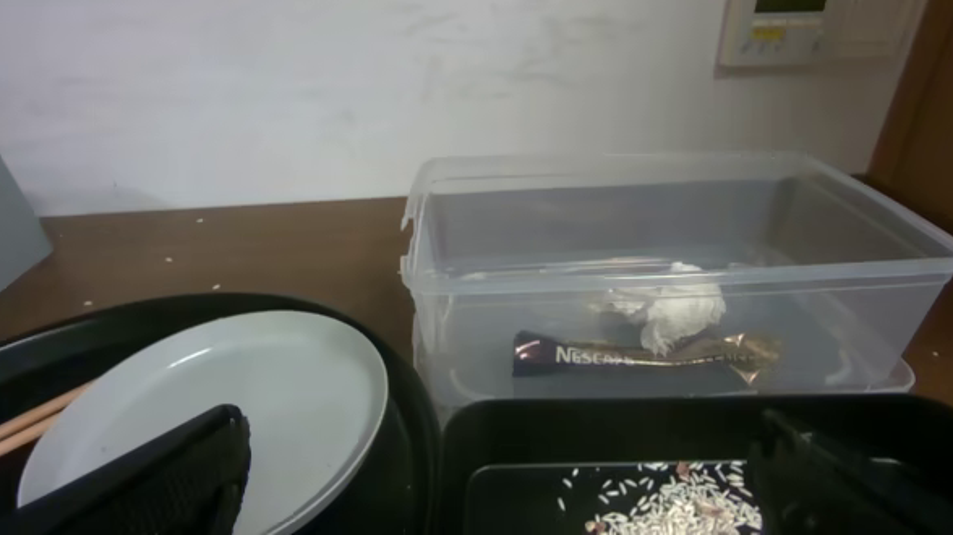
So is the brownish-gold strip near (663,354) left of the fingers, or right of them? Right.
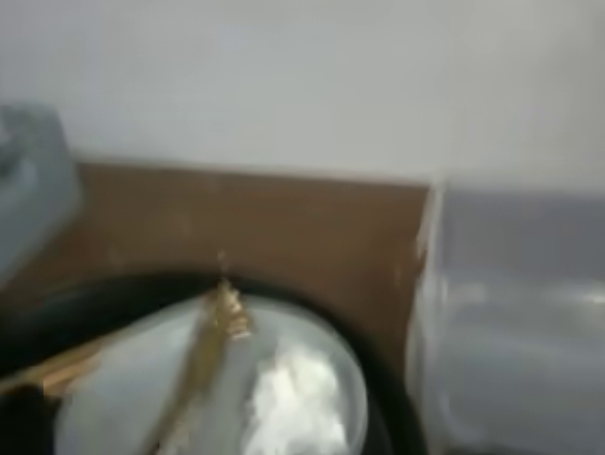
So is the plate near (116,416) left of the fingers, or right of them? Left.
